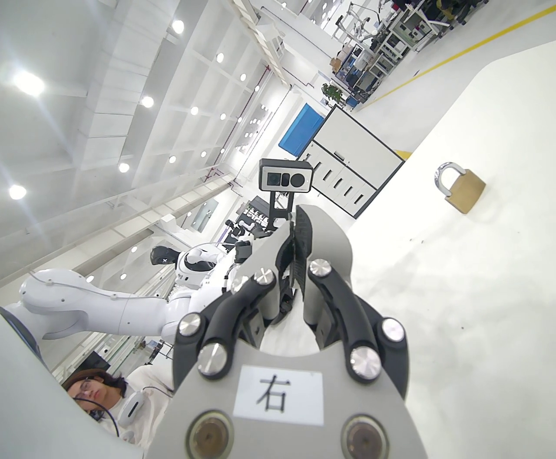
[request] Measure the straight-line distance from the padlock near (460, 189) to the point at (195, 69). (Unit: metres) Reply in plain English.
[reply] The vector from the padlock near (460, 189) to the point at (195, 69) has a length of 5.117 m.
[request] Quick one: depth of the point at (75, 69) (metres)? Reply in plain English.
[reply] Along the camera's viewing axis, the point at (75, 69) is 2.282 m out.
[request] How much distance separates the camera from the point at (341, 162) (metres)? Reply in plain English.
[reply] Relative to the camera, the point at (341, 162) sits at a depth of 2.025 m.
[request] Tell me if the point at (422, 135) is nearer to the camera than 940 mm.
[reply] no
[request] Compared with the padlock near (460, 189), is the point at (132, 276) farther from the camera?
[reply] yes
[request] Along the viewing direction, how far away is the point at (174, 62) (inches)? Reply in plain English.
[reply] From the lens, the point at (174, 62) is about 136.4 in away.
